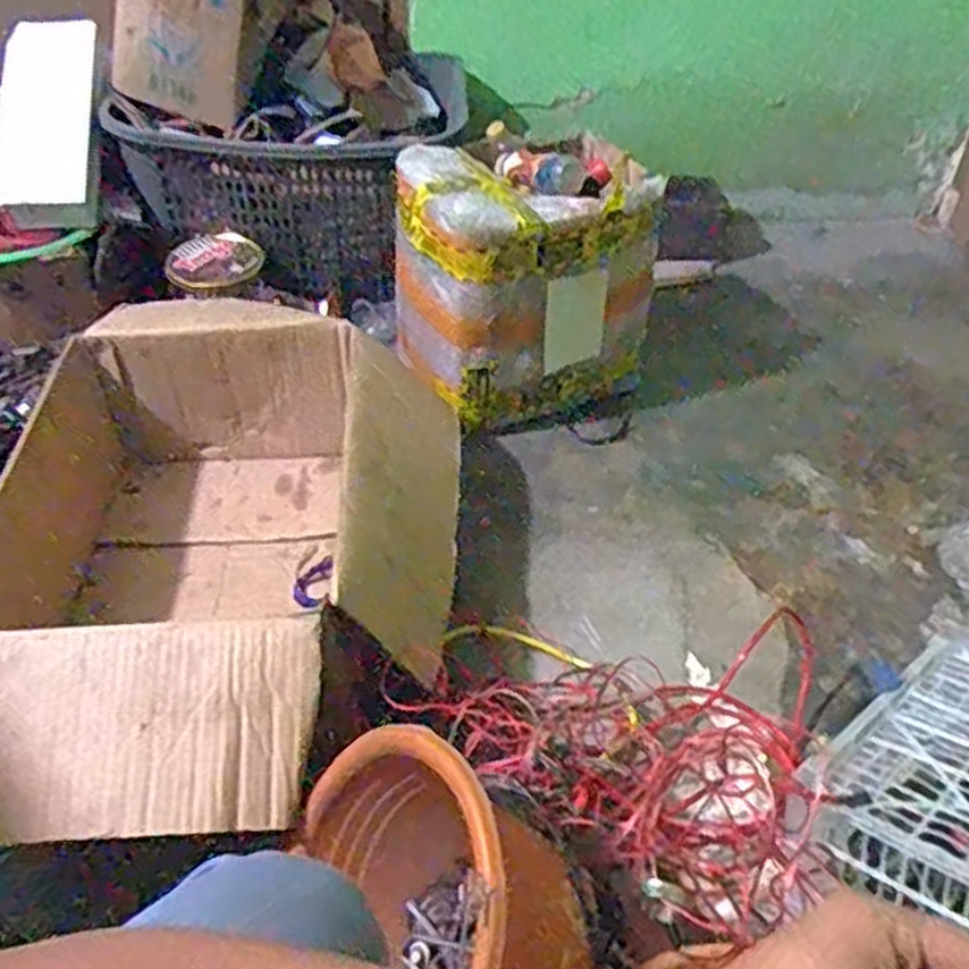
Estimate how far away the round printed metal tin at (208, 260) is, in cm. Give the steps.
Endpoints: (164, 267), (265, 259)
Physical span: about 16.2 cm
Apparent span = sqrt((265 - 164)^2 + (267 - 259)^2) = 101 px
Focal length: about 900 px
Distance = focal length * physical span / apparent span = 900 * 16.2 / 101 = 144.4 cm
